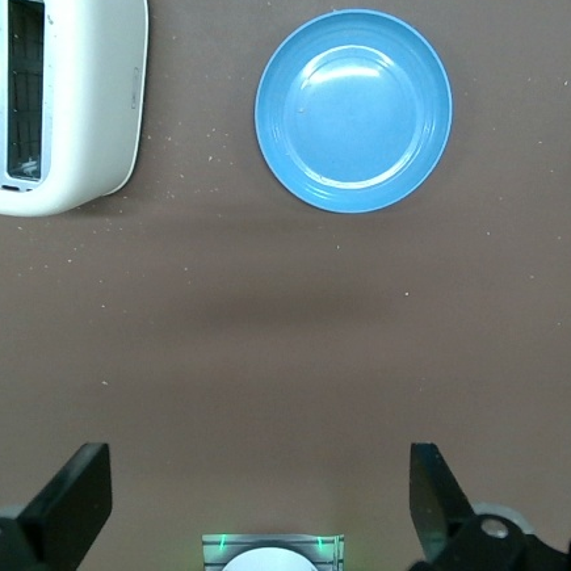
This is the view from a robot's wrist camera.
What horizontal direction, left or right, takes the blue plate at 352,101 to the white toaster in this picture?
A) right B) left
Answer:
B
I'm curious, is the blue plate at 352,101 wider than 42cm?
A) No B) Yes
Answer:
A
